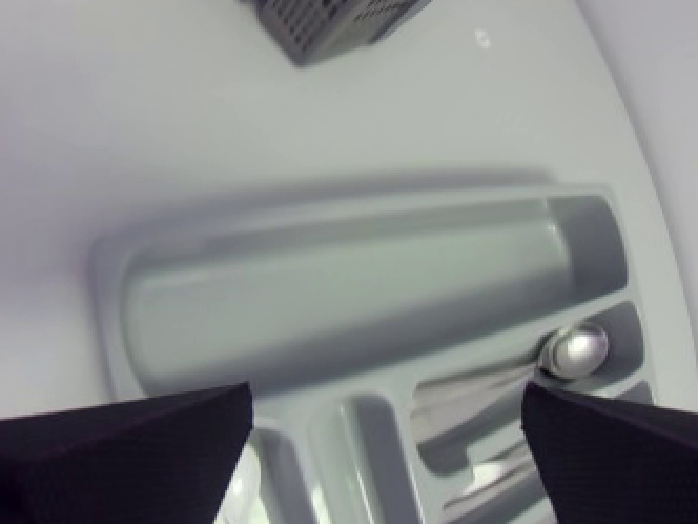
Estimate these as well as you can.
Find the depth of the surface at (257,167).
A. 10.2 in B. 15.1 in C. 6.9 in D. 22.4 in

A

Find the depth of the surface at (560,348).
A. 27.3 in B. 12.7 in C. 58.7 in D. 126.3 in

B

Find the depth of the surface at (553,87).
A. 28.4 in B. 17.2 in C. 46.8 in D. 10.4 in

B

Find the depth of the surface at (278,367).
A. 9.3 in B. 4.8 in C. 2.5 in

A

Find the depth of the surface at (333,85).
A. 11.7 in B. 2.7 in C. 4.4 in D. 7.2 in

A

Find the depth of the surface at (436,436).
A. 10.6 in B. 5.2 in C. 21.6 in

A

